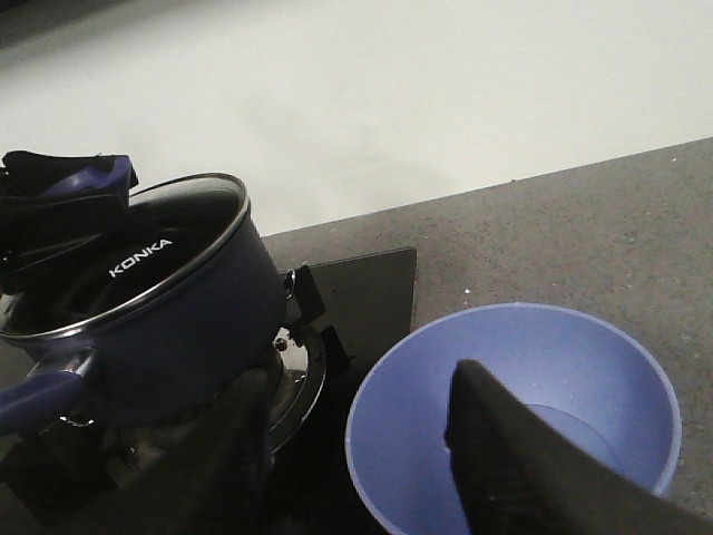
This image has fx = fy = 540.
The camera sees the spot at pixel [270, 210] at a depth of 0.640 metres.
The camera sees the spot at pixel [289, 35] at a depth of 0.538 metres.
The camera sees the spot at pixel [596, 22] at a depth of 0.520 metres.
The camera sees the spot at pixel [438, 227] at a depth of 0.560 metres.
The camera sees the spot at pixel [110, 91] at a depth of 0.576 metres.
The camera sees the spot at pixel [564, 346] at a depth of 0.302 metres.
